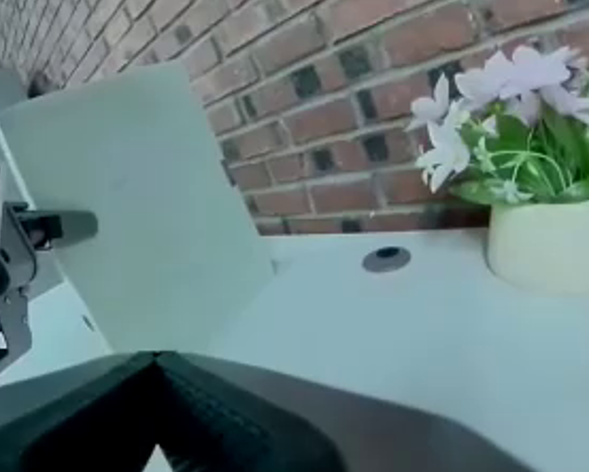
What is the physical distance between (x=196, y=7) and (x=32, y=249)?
1.620 feet

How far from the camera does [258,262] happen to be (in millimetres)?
451

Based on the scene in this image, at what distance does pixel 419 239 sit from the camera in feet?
1.456

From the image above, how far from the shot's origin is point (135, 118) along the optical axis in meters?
0.297

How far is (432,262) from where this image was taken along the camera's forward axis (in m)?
0.391

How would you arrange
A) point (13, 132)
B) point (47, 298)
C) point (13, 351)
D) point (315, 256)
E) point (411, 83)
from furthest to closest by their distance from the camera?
point (47, 298), point (315, 256), point (411, 83), point (13, 132), point (13, 351)

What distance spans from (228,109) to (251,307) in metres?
0.341

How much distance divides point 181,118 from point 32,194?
0.647 ft

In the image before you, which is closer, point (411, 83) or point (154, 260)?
point (154, 260)

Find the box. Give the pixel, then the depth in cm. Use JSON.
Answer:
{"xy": [137, 205], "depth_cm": 30.2}

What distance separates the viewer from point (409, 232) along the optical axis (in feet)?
1.526

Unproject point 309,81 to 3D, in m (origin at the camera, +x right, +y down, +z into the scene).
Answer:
(0.032, -0.217, 0.451)

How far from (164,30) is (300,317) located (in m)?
0.550

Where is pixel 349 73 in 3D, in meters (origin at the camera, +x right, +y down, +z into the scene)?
(0.085, -0.210, 0.420)

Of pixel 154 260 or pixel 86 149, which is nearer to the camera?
pixel 86 149

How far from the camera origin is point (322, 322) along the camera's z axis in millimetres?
360

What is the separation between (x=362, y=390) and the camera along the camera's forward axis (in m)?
0.271

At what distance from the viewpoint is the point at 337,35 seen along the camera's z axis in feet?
1.302
